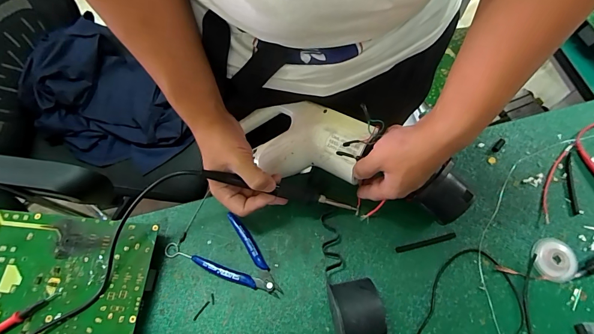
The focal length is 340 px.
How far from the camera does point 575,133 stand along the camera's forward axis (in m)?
0.486

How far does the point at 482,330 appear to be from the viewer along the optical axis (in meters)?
0.409

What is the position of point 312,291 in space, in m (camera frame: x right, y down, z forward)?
(0.020, 0.160, 0.434)

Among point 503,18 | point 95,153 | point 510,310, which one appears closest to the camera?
point 503,18

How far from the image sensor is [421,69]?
0.488 metres

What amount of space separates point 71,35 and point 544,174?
1059mm

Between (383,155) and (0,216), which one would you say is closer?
(383,155)

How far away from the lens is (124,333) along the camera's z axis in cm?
39.6

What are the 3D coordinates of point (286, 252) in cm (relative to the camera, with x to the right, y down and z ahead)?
(-1.4, 11.5, 45.3)

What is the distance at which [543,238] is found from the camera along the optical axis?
44.2cm

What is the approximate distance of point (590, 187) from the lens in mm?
467

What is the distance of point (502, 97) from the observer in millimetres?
282

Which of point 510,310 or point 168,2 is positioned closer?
point 168,2

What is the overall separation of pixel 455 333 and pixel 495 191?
0.192 m

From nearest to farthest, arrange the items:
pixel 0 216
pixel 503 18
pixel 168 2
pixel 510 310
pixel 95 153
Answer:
pixel 503 18 < pixel 168 2 < pixel 510 310 < pixel 0 216 < pixel 95 153

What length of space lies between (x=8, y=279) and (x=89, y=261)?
0.342ft

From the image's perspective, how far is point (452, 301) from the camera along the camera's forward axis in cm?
42.1

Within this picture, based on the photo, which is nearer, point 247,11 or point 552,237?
point 247,11

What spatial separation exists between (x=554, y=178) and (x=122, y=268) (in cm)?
59.1

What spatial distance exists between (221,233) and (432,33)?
15.03 inches

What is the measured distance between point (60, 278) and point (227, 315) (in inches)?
8.38

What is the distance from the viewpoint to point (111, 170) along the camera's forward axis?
0.841 m

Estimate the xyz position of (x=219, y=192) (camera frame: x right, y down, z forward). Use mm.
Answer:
(-93, 30, 402)
